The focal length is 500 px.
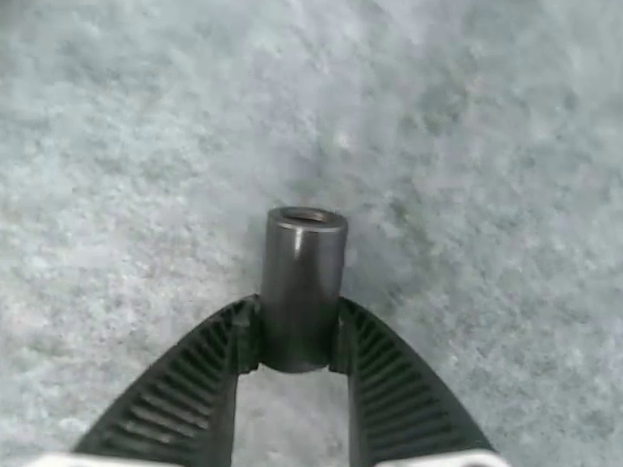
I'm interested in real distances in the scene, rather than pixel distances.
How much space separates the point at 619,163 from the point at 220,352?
0.357 ft

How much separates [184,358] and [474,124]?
88mm

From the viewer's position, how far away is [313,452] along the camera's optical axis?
0.448 feet

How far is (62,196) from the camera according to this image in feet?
0.411

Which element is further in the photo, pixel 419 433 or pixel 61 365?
pixel 61 365

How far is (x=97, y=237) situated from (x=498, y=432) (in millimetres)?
119

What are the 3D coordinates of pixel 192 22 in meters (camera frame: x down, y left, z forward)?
(-0.051, 0.029, 0.119)

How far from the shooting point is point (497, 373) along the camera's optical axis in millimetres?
135

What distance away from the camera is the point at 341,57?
0.121m

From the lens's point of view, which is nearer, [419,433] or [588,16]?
[419,433]

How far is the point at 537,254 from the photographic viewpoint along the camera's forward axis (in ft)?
0.428

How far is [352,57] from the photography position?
0.121 m

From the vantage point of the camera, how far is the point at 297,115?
4.84 inches

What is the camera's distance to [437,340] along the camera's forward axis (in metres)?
0.133

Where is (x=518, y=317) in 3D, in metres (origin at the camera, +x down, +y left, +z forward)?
(0.022, -0.055, 0.133)
